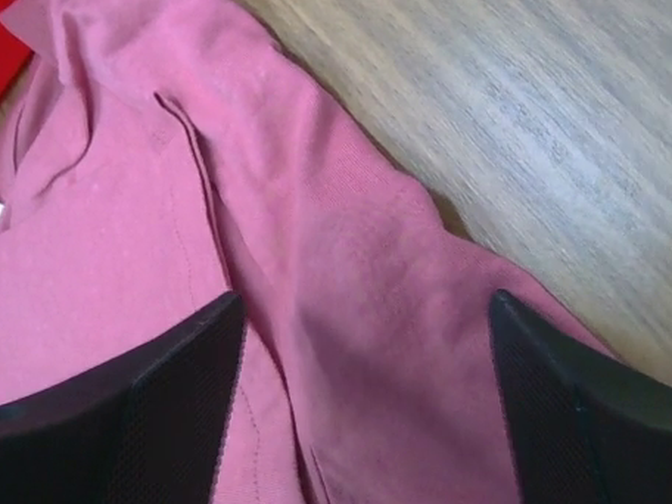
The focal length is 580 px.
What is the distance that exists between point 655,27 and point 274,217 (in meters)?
0.12

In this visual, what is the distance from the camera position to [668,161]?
12.8 cm

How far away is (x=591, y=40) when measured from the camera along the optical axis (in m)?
0.14

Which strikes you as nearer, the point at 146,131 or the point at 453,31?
the point at 453,31

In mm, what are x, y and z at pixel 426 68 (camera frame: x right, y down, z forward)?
(26, -53, 162)

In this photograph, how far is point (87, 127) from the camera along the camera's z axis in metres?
0.23

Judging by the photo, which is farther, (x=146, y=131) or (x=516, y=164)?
(x=146, y=131)

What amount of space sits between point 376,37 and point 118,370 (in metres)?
0.12

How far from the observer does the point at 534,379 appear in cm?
10.5

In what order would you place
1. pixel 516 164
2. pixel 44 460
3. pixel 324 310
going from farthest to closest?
pixel 324 310
pixel 516 164
pixel 44 460

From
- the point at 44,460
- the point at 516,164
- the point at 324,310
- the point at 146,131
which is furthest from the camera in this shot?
the point at 146,131

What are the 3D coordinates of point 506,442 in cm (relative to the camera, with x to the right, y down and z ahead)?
(4.3, 4.8, 14.5)

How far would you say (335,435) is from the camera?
167 mm

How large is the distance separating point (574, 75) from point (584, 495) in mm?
103

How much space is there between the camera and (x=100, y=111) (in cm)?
22.6

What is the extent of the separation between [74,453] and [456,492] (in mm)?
108

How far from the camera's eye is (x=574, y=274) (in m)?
0.14

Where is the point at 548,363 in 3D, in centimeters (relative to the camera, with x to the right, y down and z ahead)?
(3.5, 1.9, 9.4)

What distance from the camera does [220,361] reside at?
0.431 ft

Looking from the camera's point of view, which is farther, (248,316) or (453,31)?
(248,316)

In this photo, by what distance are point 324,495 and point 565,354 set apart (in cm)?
9.7

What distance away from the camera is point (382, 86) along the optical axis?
169 millimetres
